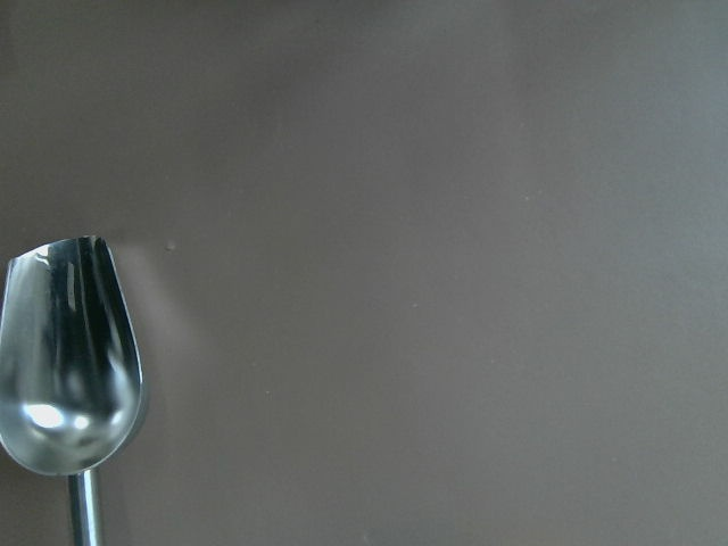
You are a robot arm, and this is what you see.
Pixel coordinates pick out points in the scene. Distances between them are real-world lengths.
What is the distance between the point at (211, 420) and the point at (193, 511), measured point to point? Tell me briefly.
Best guess: 6 centimetres.
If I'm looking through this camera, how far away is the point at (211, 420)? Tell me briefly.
Around 34 centimetres.
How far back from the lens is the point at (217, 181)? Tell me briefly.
33 centimetres or so.
